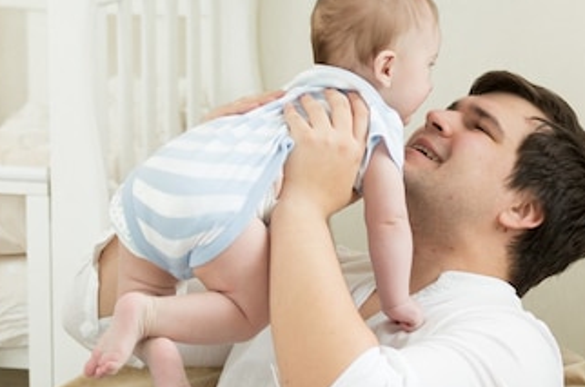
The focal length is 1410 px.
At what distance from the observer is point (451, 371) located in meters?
1.43

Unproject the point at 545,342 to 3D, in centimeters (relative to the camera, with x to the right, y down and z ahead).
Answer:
(28, 16, 155)

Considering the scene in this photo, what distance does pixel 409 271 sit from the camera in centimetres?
159

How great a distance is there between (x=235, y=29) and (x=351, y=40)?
1.20 metres

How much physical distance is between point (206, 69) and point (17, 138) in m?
0.39

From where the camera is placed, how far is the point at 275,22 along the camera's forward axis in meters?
2.80

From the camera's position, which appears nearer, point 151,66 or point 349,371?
point 349,371

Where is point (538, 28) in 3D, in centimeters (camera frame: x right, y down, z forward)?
(44, -30, 255)

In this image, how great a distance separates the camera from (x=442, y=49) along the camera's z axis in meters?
2.61

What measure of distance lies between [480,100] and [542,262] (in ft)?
0.71

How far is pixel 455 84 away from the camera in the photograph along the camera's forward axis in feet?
8.54

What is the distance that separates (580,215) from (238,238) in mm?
487

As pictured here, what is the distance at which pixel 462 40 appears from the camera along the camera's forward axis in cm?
260

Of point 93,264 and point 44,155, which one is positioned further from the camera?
point 44,155

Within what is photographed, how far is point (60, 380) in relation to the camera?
217 cm

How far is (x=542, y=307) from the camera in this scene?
258cm

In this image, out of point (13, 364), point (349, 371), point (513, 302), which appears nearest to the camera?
point (349, 371)

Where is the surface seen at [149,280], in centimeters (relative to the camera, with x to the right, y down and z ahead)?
(-16, 10, 161)

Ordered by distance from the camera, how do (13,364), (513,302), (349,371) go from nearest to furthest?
(349,371) → (513,302) → (13,364)

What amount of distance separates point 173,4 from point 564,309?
0.89 metres

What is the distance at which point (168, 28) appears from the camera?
8.21 feet

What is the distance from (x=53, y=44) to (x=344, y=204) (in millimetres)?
666

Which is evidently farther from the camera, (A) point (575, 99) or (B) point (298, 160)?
(A) point (575, 99)
